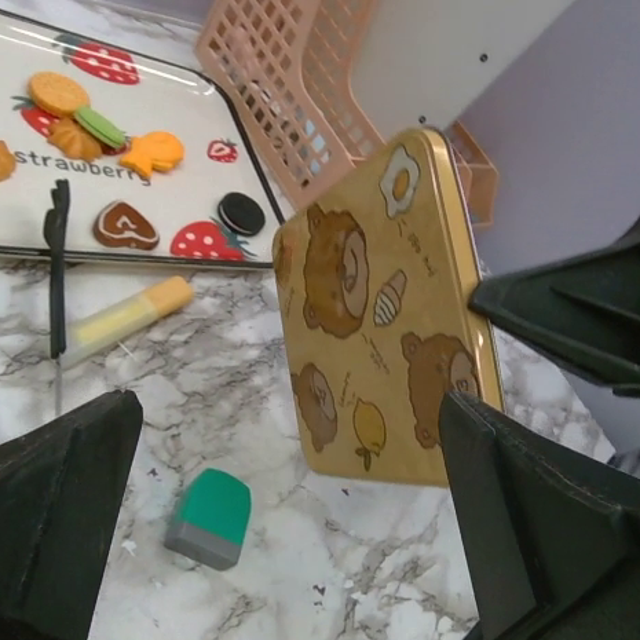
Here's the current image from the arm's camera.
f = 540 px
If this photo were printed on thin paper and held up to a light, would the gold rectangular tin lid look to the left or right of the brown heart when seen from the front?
Right.
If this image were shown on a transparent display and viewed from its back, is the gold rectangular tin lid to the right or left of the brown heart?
Left.
